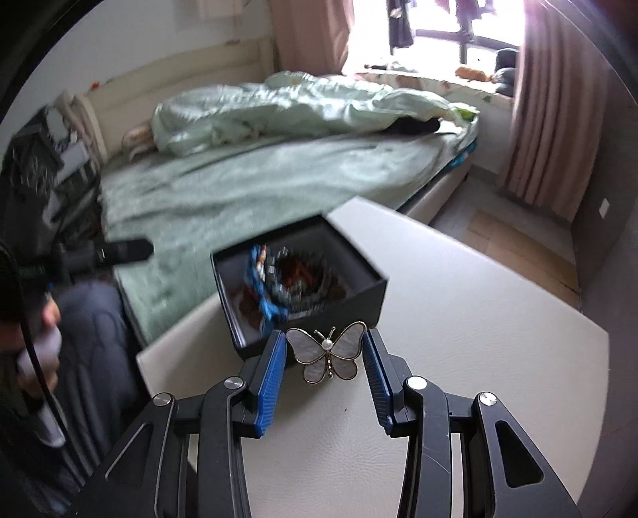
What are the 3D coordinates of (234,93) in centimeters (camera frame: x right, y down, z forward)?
(-48.0, -98.6, 100.7)

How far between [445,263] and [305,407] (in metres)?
0.209

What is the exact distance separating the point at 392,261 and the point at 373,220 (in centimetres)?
7.9

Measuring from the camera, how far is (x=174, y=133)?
84.7cm

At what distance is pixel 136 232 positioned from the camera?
365 mm

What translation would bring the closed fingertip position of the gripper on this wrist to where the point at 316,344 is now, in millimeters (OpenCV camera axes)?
(-4, -1, -6)

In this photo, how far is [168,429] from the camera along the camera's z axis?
50 millimetres

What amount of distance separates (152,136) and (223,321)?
1279 mm

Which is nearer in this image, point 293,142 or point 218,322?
point 218,322

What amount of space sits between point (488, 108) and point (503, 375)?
1.635 meters

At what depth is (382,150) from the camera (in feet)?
1.733

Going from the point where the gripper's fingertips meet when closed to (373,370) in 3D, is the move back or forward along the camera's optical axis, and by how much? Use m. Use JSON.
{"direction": "back", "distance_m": 0.042}

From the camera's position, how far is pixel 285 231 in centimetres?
22.3

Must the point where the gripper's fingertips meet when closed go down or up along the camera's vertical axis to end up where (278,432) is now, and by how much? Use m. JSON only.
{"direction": "down", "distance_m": 0.078}

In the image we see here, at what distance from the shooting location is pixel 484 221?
40.34 inches

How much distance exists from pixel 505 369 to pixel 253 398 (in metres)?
0.210

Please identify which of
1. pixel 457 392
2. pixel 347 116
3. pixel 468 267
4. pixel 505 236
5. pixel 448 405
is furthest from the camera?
pixel 505 236

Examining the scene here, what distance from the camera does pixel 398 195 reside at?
1.636 ft

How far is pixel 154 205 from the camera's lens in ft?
1.393

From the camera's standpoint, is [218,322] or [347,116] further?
[347,116]

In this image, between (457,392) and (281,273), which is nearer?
(457,392)

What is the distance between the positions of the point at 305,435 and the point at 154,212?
1.575 feet

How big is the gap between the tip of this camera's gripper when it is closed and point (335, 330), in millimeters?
50

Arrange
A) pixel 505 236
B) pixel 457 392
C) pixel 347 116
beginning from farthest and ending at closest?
pixel 505 236 > pixel 347 116 > pixel 457 392

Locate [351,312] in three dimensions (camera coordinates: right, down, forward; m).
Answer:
(0.021, 0.027, 0.173)

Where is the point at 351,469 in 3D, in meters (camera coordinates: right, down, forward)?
(0.020, 0.134, 0.128)

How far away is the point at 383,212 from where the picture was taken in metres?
0.327
